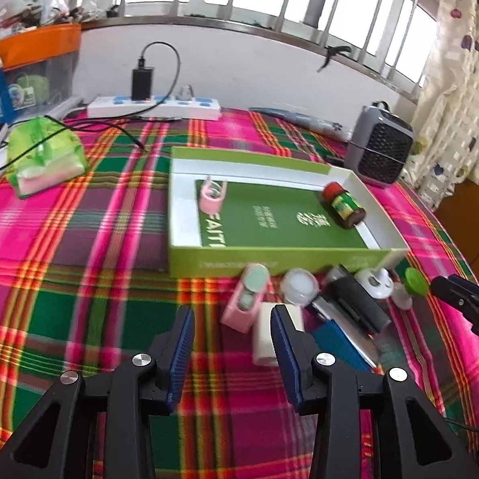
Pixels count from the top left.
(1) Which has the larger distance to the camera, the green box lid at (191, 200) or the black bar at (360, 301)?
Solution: the green box lid
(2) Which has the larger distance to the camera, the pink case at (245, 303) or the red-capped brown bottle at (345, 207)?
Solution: the red-capped brown bottle
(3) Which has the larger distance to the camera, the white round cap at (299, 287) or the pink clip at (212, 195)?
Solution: the pink clip
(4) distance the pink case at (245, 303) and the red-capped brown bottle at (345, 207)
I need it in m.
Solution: 0.17 m
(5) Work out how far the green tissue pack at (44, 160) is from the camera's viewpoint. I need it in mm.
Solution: 195 mm
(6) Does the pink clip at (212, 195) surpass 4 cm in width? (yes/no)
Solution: no
